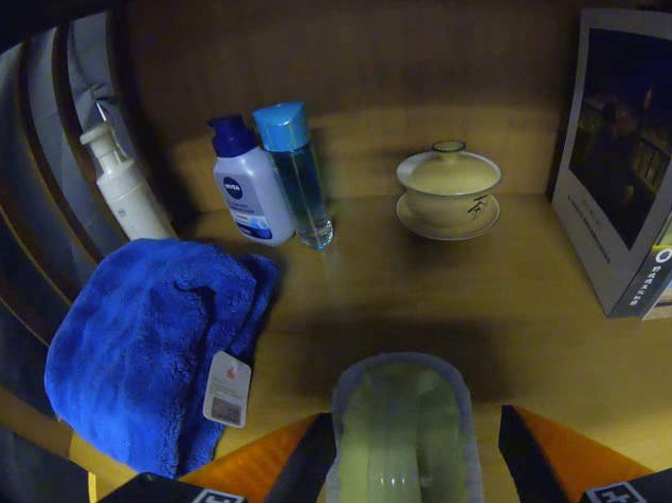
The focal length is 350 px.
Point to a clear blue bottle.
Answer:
(296,170)

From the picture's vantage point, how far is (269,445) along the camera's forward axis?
0.112 m

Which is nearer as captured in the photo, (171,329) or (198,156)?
(171,329)

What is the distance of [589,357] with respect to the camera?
169mm

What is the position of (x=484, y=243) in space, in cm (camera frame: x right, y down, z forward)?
(12.6, -1.0, 27.9)

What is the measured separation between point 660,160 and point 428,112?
20.8cm

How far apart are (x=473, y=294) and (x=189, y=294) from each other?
7.58 inches

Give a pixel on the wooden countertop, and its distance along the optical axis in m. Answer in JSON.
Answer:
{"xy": [544, 346], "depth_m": 0.188}

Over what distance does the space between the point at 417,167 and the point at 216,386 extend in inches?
9.44

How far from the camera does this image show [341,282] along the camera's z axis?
0.903 ft

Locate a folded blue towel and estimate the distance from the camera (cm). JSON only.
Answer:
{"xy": [152, 346], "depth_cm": 16.5}

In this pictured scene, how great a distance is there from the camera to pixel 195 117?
322 millimetres

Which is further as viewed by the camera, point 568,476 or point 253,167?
point 253,167

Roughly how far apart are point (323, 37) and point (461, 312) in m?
0.287

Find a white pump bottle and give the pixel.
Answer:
(124, 186)

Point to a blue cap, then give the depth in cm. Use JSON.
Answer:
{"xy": [233, 137], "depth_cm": 25.8}

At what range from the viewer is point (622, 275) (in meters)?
0.171

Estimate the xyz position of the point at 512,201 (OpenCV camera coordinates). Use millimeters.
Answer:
(179, -64, 322)

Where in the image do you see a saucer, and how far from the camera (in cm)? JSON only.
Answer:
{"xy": [449, 233], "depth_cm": 27.5}

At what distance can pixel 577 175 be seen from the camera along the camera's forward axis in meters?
0.238

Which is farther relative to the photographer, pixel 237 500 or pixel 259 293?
pixel 259 293

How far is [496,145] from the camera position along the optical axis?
29.6cm

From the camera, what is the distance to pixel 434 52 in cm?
24.3
